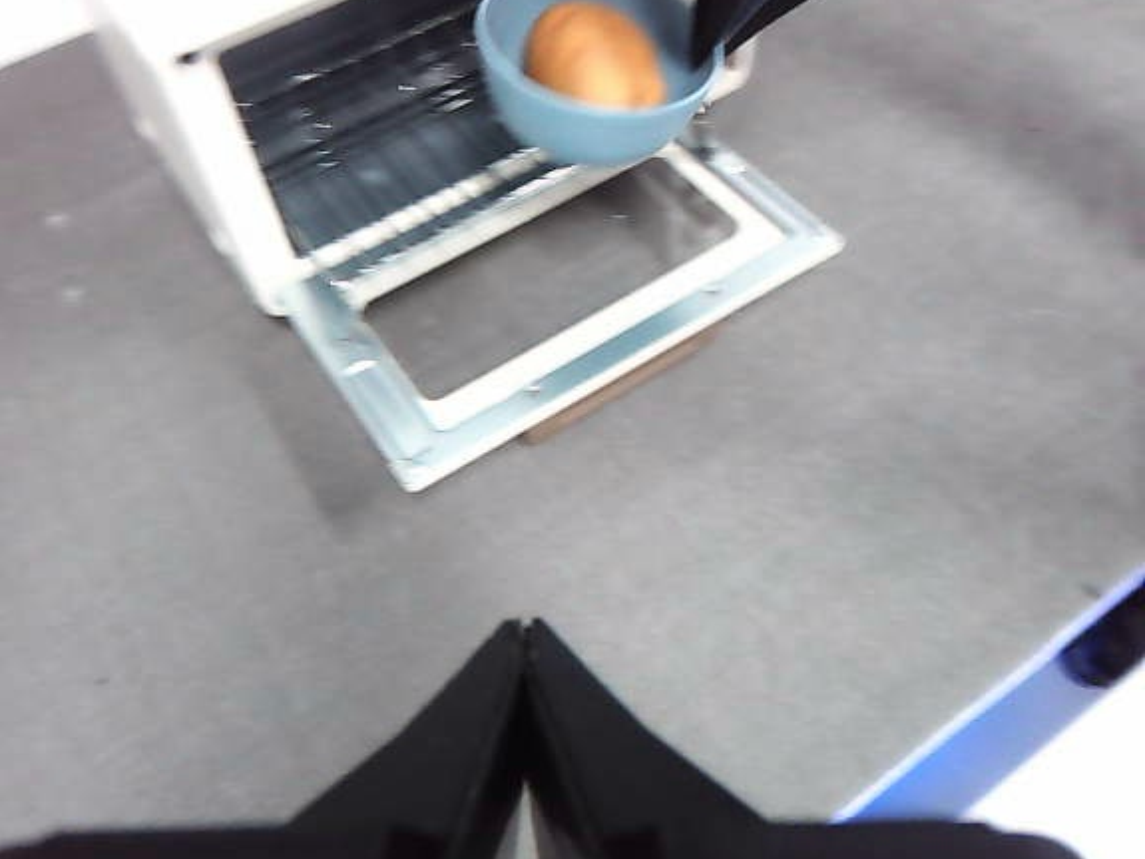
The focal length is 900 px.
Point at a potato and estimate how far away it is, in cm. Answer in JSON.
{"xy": [590, 54], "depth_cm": 43.5}
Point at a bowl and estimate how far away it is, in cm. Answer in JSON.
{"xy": [586, 122], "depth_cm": 42.4}
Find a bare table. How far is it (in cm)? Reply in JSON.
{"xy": [110, 507], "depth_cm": 51.0}
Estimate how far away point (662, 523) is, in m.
0.487
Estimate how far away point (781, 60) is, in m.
0.670
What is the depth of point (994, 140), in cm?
61.7
